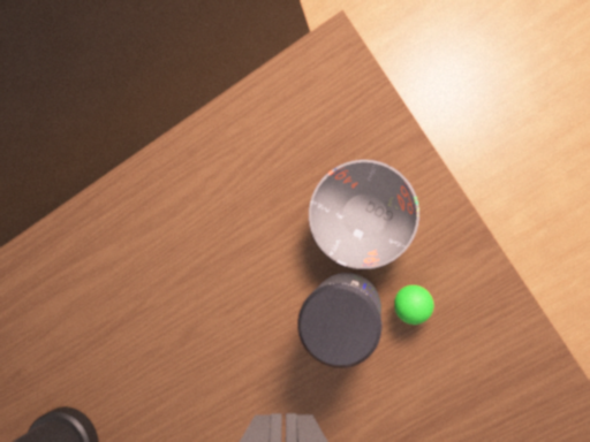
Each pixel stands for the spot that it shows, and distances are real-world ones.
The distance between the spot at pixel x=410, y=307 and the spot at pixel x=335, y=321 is 9.8 centimetres.
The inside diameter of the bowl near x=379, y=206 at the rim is 10.4 centimetres.
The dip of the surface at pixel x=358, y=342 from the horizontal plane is 0°.
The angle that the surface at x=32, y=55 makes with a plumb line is 0°.
